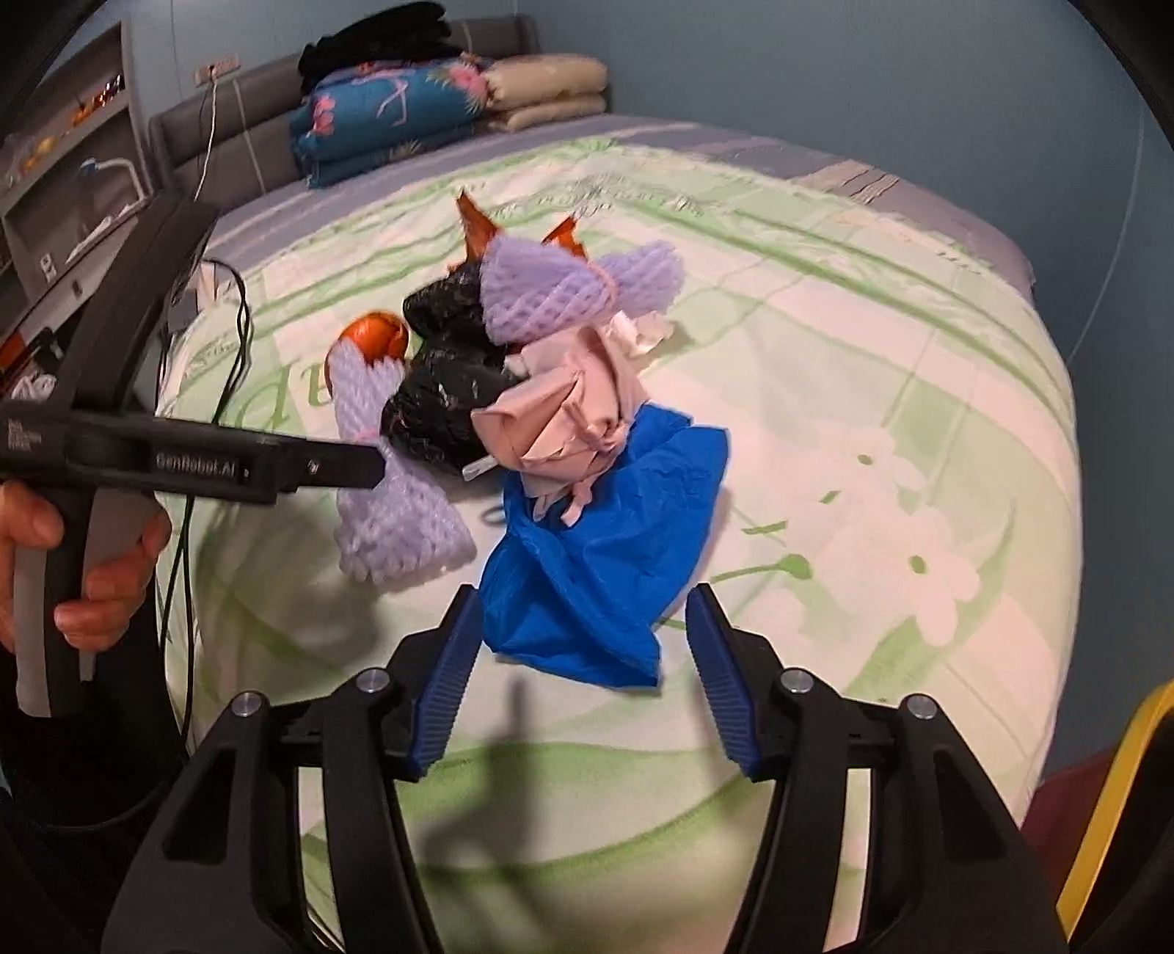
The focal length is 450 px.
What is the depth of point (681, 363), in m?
0.265
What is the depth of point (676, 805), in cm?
11.3
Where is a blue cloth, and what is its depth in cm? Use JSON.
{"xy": [572, 601], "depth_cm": 14.3}
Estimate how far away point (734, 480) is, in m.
0.201
